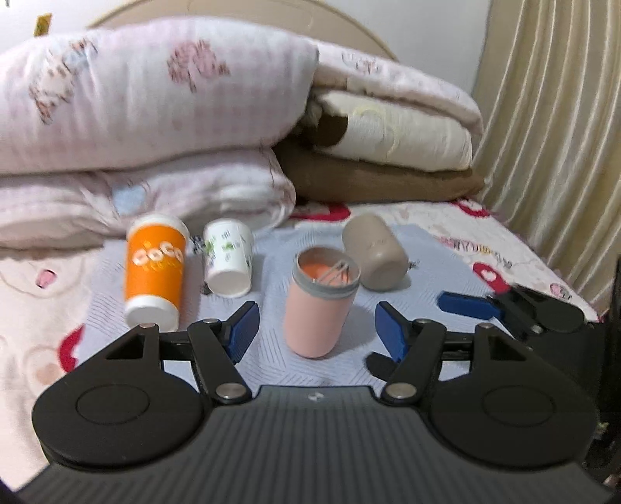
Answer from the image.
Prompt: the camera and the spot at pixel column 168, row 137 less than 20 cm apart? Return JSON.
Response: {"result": false}

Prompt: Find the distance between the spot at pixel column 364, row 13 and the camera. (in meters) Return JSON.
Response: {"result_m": 0.817}

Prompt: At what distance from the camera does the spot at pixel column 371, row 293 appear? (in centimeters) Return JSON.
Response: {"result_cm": 39.9}

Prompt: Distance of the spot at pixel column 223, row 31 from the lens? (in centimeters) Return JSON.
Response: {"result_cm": 32.1}

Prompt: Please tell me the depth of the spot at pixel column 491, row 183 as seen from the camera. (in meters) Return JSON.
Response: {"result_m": 1.154}

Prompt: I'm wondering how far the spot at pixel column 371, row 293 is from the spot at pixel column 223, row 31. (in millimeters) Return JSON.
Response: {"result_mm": 436}

